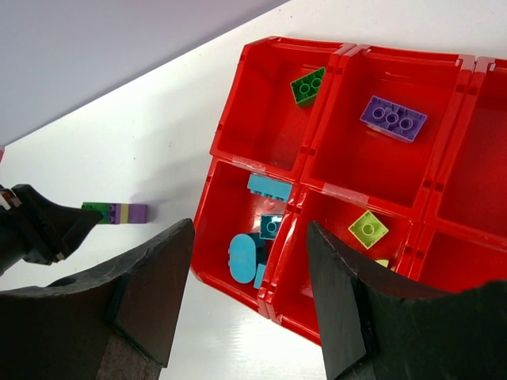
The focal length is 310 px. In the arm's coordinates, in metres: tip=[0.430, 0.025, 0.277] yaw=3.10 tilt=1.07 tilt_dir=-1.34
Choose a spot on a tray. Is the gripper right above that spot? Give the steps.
Tray: pixel (234, 92)
Going straight down, the gripper lands at: (349, 228)
Error right in the image ≈ -0.114 m
Error up in the image ≈ 0.160 m
Image right, in the arm's axes = (cos(yaw), sin(yaw)) = (cos(3.10), sin(3.10)) = (-0.999, 0.042)
Image up, in the arm's axes = (-sin(yaw), cos(yaw)) = (-0.042, -0.999)
Move = error right × image right + error up × image up = -0.114 × (-0.999, 0.042) + 0.160 × (-0.042, -0.999) = (0.107, -0.165) m
Target = tip + move = (0.430, 0.025) + (0.107, -0.165) = (0.537, -0.140) m
Length of the move = √(0.107² + (-0.165)²) = 0.197 m
Lined up (within 0.02 m)? 0.197 ≥ 0.02, so no
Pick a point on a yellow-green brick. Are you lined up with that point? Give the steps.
Yellow-green brick: pixel (367, 228)
Going straight down, the gripper lands at: (349, 228)
Error right in the image ≈ 0.020 m
Error up in the image ≈ 0.000 m
Image right, in the arm's axes = (cos(yaw), sin(yaw)) = (cos(3.10), sin(3.10)) = (-0.999, 0.042)
Image up, in the arm's axes = (-sin(yaw), cos(yaw)) = (-0.042, -0.999)
Move = error right × image right + error up × image up = 0.020 × (-0.999, 0.042) + 0.000 × (-0.042, -0.999) = (-0.020, 0.001) m
Target = tip + move = (0.430, 0.025) + (-0.020, 0.001) = (0.410, 0.026) m
Length of the move = √((-0.020)² + 0.001²) = 0.02002 m
Lined up (within 0.02 m)? 0.02002 ≥ 0.02, so no
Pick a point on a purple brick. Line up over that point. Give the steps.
Purple brick: pixel (393, 117)
Going straight down, the gripper lands at: (349, 228)
Error right in the image ≈ 0.053 m
Error up in the image ≈ 0.123 m
Image right, in the arm's axes = (cos(yaw), sin(yaw)) = (cos(3.10), sin(3.10)) = (-0.999, 0.042)
Image up, in the arm's axes = (-sin(yaw), cos(yaw)) = (-0.042, -0.999)
Move = error right × image right + error up × image up = 0.053 × (-0.999, 0.042) + 0.123 × (-0.042, -0.999) = (-0.058, -0.121) m
Target = tip + move = (0.430, 0.025) + (-0.058, -0.121) = (0.372, -0.096) m
Length of the move = √((-0.058)² + (-0.121)²) = 0.134 m
Already lined up (within 0.02 m)? 0.134 ≥ 0.02, so no
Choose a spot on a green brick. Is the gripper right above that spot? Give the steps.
Green brick: pixel (306, 85)
Going straight down, the gripper lands at: (349, 228)
Error right in the image ≈ -0.042 m
Error up in the image ≈ 0.176 m
Image right, in the arm's axes = (cos(yaw), sin(yaw)) = (cos(3.10), sin(3.10)) = (-0.999, 0.042)
Image up, in the arm's axes = (-sin(yaw), cos(yaw)) = (-0.042, -0.999)
Move = error right × image right + error up × image up = -0.042 × (-0.999, 0.042) + 0.176 × (-0.042, -0.999) = (0.035, -0.178) m
Target = tip + move = (0.430, 0.025) + (0.035, -0.178) = (0.465, -0.153) m
Length of the move = √(0.035² + (-0.178)²) = 0.181 m
Lined up (within 0.02 m)? 0.181 ≥ 0.02, so no
